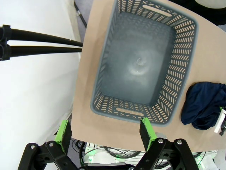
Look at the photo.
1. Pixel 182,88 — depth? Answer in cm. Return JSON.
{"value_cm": 29.9}
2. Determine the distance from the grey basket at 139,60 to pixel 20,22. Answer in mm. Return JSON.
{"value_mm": 594}
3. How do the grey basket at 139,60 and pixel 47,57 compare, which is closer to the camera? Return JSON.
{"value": "grey basket at 139,60"}
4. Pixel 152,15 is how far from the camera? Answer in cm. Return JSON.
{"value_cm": 32.7}
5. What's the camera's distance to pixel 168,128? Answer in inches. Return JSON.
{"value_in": 18.6}
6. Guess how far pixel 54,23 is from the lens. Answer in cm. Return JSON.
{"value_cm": 82.0}
